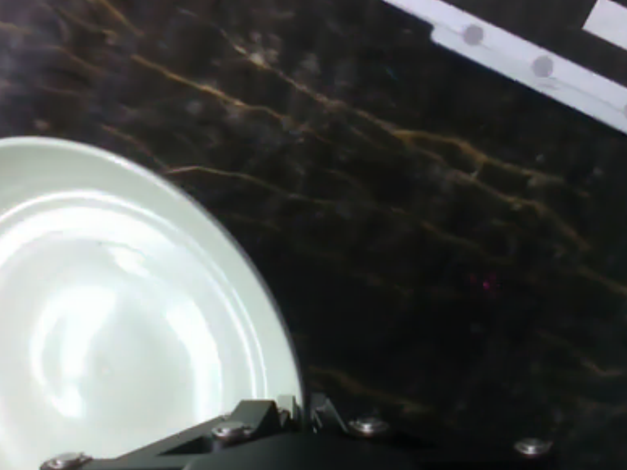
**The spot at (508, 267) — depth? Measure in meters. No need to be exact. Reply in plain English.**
From the viewpoint of this photo, the spot at (508, 267) is 0.39 m away.

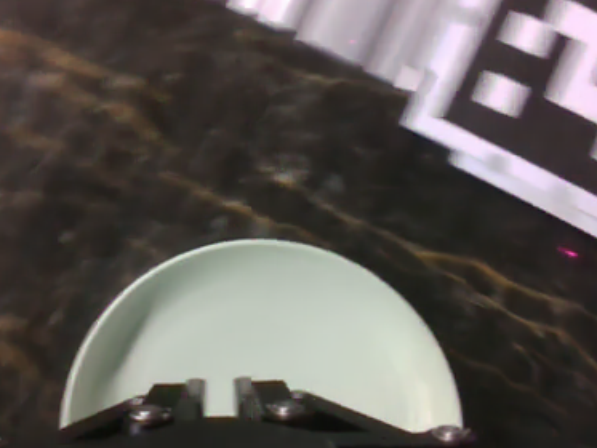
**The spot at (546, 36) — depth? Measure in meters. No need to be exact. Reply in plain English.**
From the viewpoint of this photo, the spot at (546, 36) is 0.38 m away.

